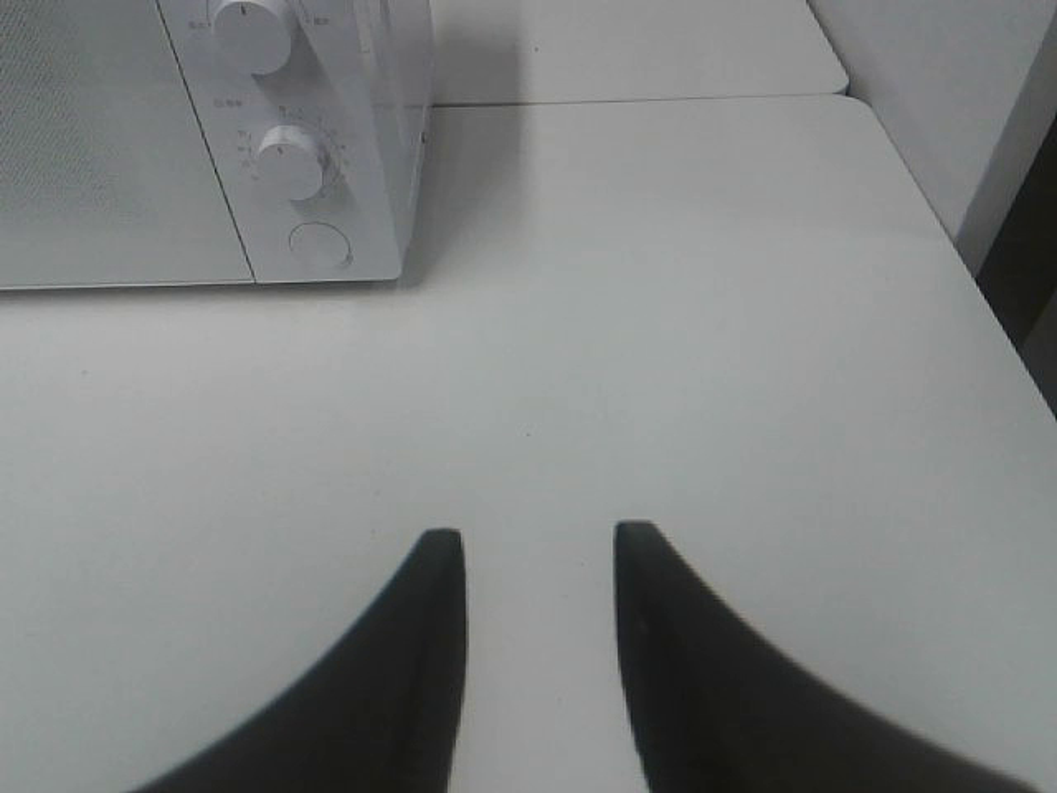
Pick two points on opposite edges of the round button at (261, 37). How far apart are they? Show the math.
Actual size ≈ 3.7 cm
Edges: (215, 37), (294, 37)
Size in pixels = 294 − 215 = 79 px
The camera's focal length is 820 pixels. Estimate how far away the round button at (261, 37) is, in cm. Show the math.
Distance = focal length × actual size / size in pixels = 820 × 3.7 / 79 = 38.4 cm
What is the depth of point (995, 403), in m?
0.46
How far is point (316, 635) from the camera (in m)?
0.38
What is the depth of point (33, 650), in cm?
37.4
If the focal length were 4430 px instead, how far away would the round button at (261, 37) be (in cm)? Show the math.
Distance = focal length × actual size / size in pixels = 4430 × 3.7 / 79 = 207.5 cm
